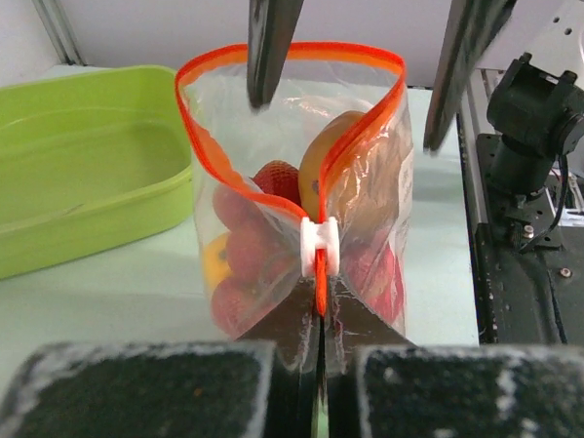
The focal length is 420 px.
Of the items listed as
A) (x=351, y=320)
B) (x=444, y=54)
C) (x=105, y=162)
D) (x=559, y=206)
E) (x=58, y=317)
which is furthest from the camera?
(x=105, y=162)

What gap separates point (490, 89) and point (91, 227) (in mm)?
596

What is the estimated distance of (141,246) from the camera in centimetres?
46.2

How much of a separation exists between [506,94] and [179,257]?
0.369 metres

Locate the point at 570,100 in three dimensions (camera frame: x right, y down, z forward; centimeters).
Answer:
(25.4, -10.8, 35.8)

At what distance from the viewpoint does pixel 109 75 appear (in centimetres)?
58.1

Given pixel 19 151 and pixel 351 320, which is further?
pixel 19 151

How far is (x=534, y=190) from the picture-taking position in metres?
0.447

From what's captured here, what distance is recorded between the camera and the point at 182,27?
30.10 inches

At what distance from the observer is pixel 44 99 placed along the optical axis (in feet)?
1.896

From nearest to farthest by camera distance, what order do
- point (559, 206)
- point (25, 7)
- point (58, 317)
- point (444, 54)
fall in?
point (444, 54)
point (58, 317)
point (559, 206)
point (25, 7)

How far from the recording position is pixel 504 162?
0.445 m

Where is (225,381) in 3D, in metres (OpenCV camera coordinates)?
(-0.005, 0.013, 0.033)

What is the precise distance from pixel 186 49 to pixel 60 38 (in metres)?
0.238

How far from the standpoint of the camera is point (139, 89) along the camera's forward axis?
23.48 inches

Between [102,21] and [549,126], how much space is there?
2.523 ft

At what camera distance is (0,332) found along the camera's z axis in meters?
0.399

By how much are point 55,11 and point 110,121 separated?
1.114 feet

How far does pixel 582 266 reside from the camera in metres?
0.393

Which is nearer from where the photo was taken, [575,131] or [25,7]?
[575,131]

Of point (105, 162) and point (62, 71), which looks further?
point (62, 71)

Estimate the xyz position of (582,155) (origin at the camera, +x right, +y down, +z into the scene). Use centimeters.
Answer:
(38.1, -8.3, 51.5)

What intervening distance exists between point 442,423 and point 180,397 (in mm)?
19
